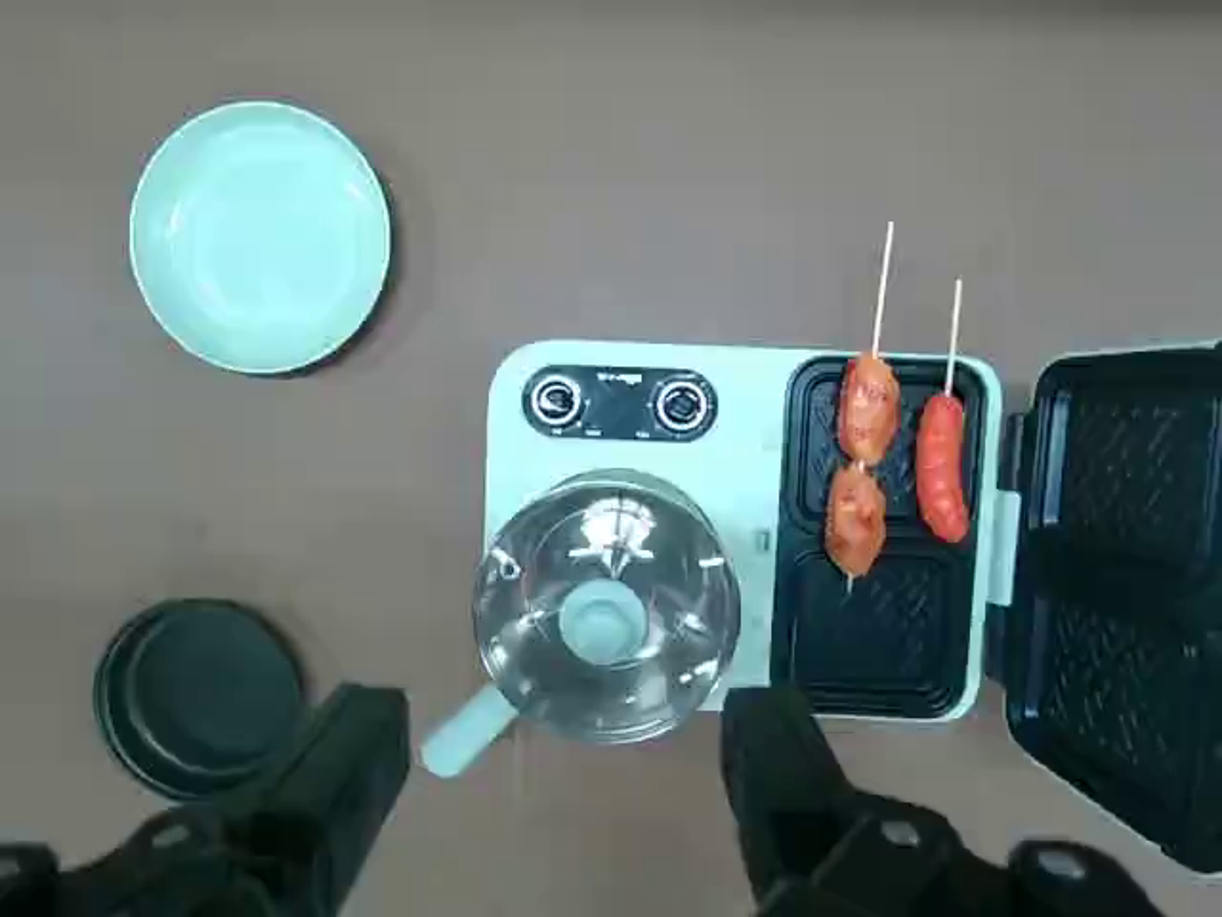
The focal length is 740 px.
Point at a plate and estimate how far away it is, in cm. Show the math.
Position in the image: (262, 234)
Endpoints: (260, 102), (260, 375)
Size in pixels = 375 - 102 = 273 px
True size: about 19.9 cm
Distance from the camera = focal length * true size / size in pixels = 740 * 19.9 / 273 = 53.9 cm
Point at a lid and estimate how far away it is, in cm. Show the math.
Position in the image: (1127, 574)
Endpoints: (1112, 352), (1112, 814)
Size in pixels = 814 - 352 = 462 px
True size: about 25.6 cm
Distance from the camera = focal length * true size / size in pixels = 740 * 25.6 / 462 = 41.0 cm
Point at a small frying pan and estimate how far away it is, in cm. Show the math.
Position in the image: (197, 694)
Endpoints: (106, 740), (292, 647)
Size in pixels = sqrt((292 - 106)^2 + (740 - 647)^2) = 208 px
True size: about 16.2 cm
Distance from the camera = focal length * true size / size in pixels = 740 * 16.2 / 208 = 57.6 cm
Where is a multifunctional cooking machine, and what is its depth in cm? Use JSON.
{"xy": [631, 409], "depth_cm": 50.9}
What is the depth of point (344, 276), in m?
0.558
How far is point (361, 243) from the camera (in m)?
0.554
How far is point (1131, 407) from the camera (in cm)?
40.7
